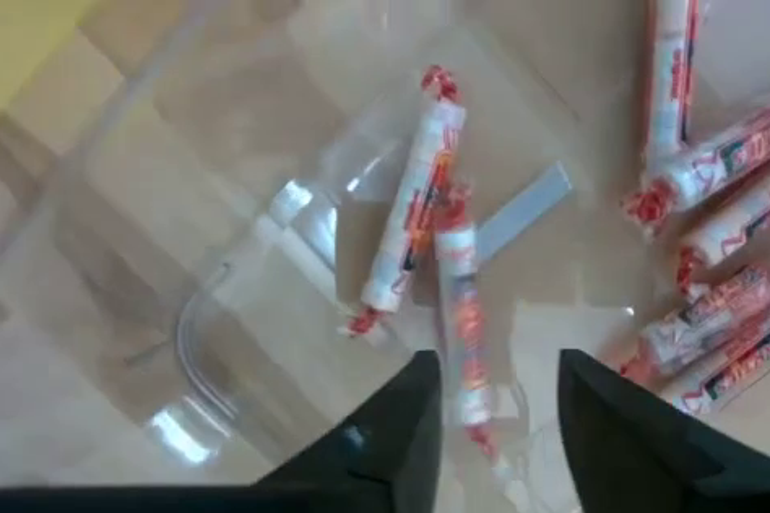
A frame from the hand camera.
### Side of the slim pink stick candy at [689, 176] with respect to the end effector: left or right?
Right.

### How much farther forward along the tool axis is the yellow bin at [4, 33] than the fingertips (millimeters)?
79 mm.

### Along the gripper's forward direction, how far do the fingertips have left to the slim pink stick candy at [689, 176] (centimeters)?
4.3 cm.

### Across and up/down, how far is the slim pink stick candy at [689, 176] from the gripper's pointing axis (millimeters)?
Right by 49 mm, up by 35 mm.

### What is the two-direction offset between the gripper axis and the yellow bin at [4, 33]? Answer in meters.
Left by 0.148 m, up by 0.072 m.

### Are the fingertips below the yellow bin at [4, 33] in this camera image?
Yes.

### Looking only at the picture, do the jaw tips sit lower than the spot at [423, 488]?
No.

